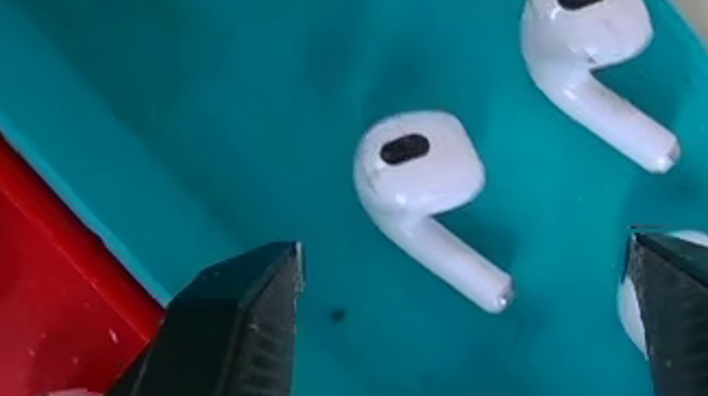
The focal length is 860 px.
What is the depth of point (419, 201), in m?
0.12
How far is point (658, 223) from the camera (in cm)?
13.8
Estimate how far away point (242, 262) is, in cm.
10.5
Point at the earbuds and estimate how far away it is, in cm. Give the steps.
Position in the image: (419, 177)
Edge pixels: (404, 115), (445, 282)
Apparent size = √((445 - 404)² + (282 - 115)²) = 172 px
Real size ≈ 2.7 cm
Distance = focal length · real size / apparent size = 860 · 2.7 / 172 = 13.5 cm
